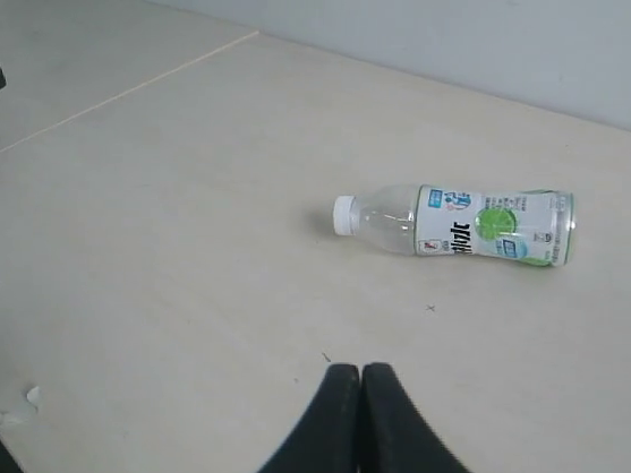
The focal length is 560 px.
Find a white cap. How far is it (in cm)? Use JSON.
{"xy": [342, 206], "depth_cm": 56.1}
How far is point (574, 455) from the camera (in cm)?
39.8
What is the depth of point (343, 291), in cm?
54.0
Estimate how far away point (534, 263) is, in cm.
51.9
